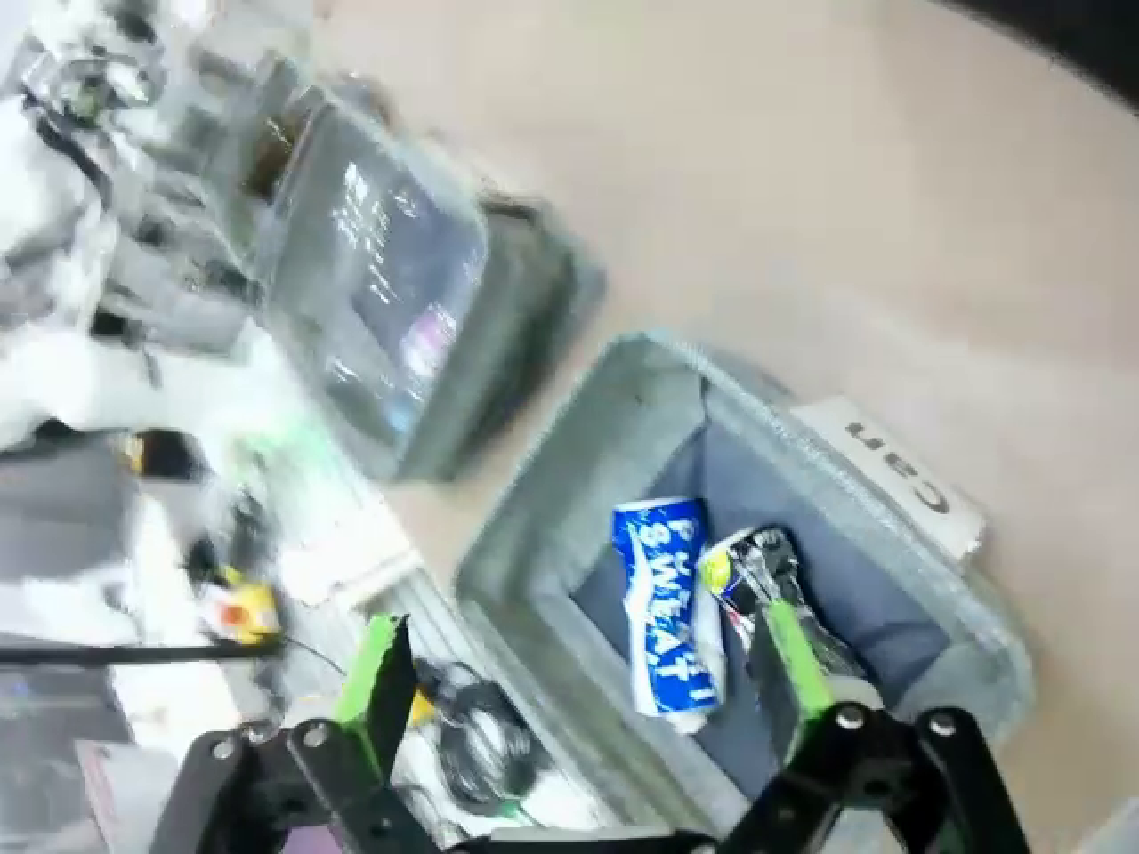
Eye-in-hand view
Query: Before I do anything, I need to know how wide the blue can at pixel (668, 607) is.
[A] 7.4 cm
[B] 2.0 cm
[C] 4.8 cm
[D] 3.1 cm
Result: [C] 4.8 cm
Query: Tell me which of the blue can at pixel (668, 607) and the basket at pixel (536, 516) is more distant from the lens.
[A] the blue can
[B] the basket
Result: [B] the basket
